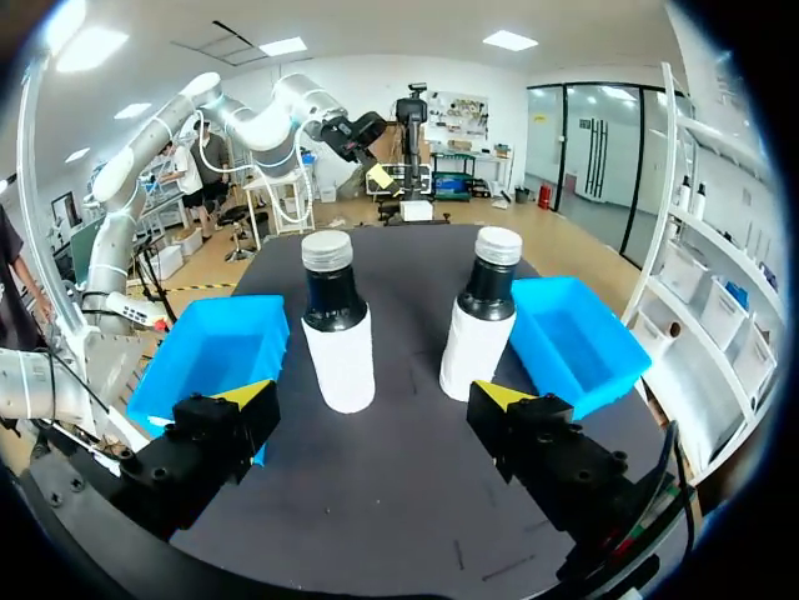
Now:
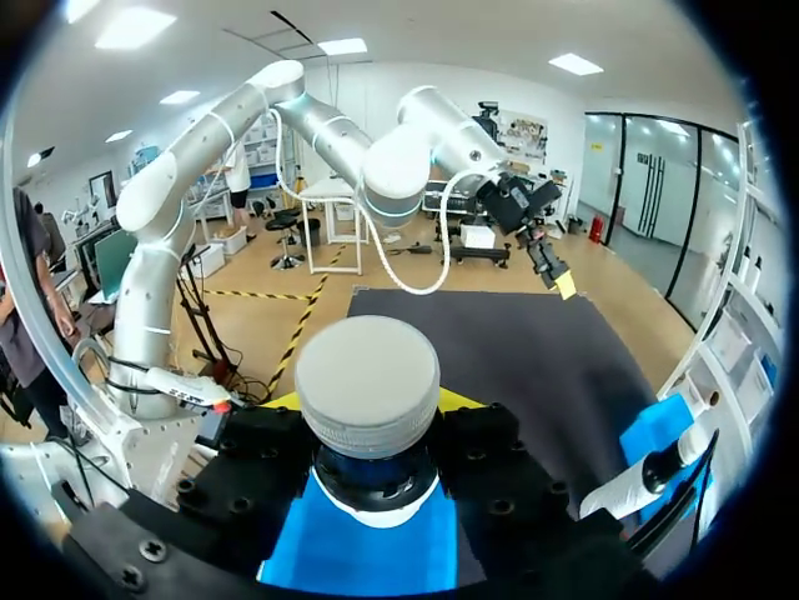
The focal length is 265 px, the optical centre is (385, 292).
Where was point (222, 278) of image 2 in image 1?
[181, 276]
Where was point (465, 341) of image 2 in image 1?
hidden
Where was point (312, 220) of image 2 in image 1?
[261, 213]
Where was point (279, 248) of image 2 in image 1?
[232, 244]
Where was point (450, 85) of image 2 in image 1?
[388, 73]
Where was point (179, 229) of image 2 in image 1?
[135, 199]
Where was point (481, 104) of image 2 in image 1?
[410, 86]
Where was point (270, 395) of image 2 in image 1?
hidden
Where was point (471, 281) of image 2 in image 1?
hidden
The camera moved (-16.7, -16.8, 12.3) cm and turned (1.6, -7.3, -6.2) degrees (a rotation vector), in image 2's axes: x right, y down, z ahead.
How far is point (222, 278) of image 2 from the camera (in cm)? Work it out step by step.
Match in image 1: (181, 276)
Lens distortion: too large to triangulate
Estimated depth ~ 224.5 cm
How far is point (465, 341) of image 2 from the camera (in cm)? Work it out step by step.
Match in image 1: hidden, so can't triangulate
Estimated depth ~ 49.2 cm
